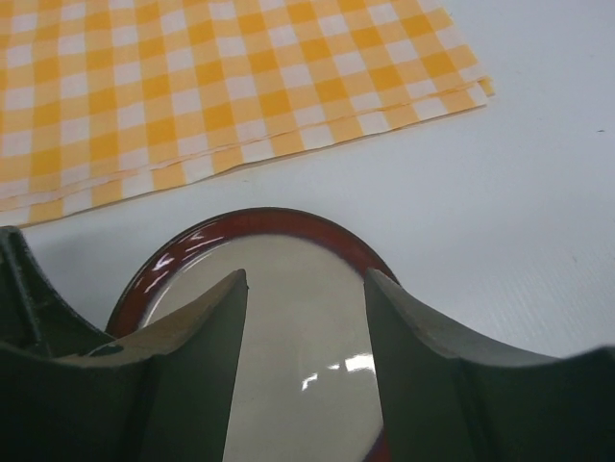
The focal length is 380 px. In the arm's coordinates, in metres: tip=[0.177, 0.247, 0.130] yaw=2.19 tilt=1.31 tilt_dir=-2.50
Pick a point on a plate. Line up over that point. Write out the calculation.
Plate: at (306, 403)
Where the gripper would land: (319, 330)
Error right in the image ≈ -0.009 m
Error up in the image ≈ -0.045 m
Image right, in the arm's axes = (cos(yaw), sin(yaw)) = (cos(2.19), sin(2.19)) = (-0.580, 0.814)
Image up, in the arm's axes = (-sin(yaw), cos(yaw)) = (-0.814, -0.580)
Move = error right × image right + error up × image up = -0.009 × (-0.580, 0.814) + (-0.045) × (-0.814, -0.580) = (0.042, 0.019) m
Target = tip + move = (0.177, 0.247) + (0.042, 0.019) = (0.219, 0.266) m
Length of the move = √(0.042² + 0.019²) = 0.046 m
Already lined up (within 0.02 m)? 0.046 ≥ 0.02, so no
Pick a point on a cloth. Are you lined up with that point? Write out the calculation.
Cloth: at (131, 98)
Where the gripper would land: (319, 330)
Error right in the image ≈ -0.169 m
Error up in the image ≈ 0.206 m
Image right, in the arm's axes = (cos(yaw), sin(yaw)) = (cos(2.19), sin(2.19)) = (-0.580, 0.814)
Image up, in the arm's axes = (-sin(yaw), cos(yaw)) = (-0.814, -0.580)
Move = error right × image right + error up × image up = -0.169 × (-0.580, 0.814) + 0.206 × (-0.814, -0.580) = (-0.070, -0.257) m
Target = tip + move = (0.177, 0.247) + (-0.070, -0.257) = (0.107, -0.010) m
Length of the move = √((-0.070)² + (-0.257)²) = 0.266 m
Lined up (within 0.02 m)? 0.266 ≥ 0.02, so no
